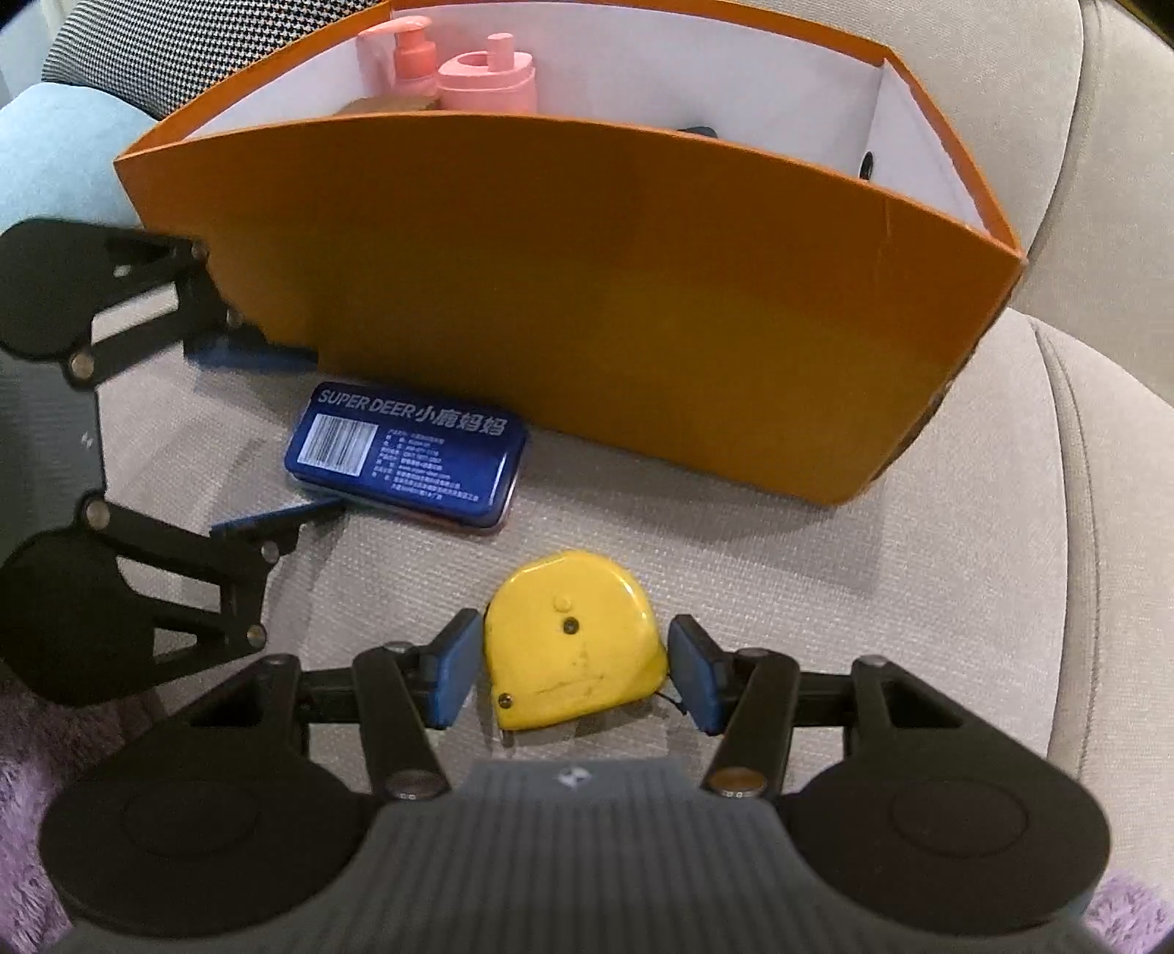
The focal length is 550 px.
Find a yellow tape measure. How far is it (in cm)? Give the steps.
Pixel: (577, 638)
Edges: (542, 558), (589, 714)
Span in the image = √((589 - 542)² + (714 - 558)²) = 163 px
Physical span ≈ 4.0 cm
Depth = focal length · physical span / span in the image = 550 · 4.0 / 163 = 13.5 cm
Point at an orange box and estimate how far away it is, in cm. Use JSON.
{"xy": [587, 309], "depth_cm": 12.6}
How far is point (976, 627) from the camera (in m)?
0.150
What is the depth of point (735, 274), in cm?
10.2
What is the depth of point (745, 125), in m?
0.220
